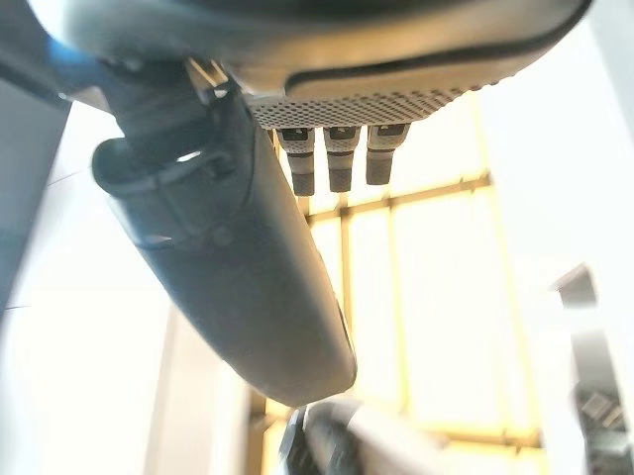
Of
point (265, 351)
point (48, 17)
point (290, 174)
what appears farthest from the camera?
point (290, 174)

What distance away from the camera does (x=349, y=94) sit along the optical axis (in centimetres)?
6.2

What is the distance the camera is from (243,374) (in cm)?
9.1

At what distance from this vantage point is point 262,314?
0.235ft

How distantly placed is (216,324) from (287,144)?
0.090 metres

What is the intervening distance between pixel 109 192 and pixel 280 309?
42 millimetres

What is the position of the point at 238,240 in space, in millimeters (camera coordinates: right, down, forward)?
(-15, -1, 58)

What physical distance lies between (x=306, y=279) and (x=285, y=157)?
9.1 centimetres

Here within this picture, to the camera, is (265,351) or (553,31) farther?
(265,351)

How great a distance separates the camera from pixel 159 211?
0.171 feet

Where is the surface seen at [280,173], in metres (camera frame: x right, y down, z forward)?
(-0.008, -0.015, 0.063)

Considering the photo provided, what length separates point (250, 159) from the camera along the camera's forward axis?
0.175ft

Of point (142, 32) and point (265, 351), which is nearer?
point (142, 32)

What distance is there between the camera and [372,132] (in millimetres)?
130

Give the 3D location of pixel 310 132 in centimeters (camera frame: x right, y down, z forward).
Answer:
(-0.3, -5.0, 13.0)

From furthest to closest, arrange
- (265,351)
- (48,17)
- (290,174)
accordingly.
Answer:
(290,174) → (265,351) → (48,17)

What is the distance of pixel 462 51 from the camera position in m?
0.045

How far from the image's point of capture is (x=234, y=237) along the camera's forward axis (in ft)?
0.187

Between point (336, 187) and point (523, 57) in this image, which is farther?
point (336, 187)

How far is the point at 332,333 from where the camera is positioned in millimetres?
89

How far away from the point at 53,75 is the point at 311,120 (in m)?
0.060

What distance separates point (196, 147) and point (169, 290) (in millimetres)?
33

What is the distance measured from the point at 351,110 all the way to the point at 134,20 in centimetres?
5.4
